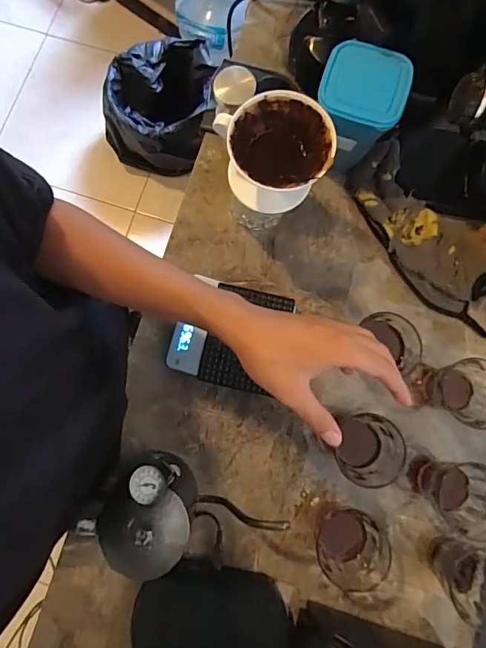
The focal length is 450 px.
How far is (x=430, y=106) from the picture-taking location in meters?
0.59

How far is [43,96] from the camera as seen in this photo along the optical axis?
154.5cm

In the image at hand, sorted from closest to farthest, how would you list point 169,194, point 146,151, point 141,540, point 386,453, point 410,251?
point 141,540
point 386,453
point 410,251
point 146,151
point 169,194

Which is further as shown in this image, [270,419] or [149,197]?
[149,197]

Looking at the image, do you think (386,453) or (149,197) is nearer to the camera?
(386,453)

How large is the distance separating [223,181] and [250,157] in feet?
0.51

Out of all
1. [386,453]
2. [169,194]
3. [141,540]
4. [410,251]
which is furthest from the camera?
[169,194]

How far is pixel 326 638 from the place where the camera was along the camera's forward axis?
1.786 ft

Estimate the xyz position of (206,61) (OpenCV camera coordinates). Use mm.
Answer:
(-114, -803, 1246)

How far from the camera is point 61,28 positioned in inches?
59.93

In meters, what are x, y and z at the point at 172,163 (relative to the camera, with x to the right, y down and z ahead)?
(-0.241, -0.549, 1.424)

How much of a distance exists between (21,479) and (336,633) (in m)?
0.43

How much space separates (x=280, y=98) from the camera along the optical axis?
46.5 centimetres

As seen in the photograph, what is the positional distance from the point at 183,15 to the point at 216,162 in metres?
0.96

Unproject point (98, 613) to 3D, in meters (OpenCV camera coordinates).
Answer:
(-0.180, 0.344, 0.580)

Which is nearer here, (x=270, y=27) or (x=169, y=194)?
(x=270, y=27)

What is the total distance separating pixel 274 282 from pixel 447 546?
14.54 inches

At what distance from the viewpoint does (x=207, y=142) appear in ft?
2.10

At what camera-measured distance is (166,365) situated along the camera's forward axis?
600mm

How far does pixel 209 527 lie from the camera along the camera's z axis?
2.006ft

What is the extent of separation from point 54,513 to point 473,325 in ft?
1.85

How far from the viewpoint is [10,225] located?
315 mm

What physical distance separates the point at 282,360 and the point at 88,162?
58.16 inches
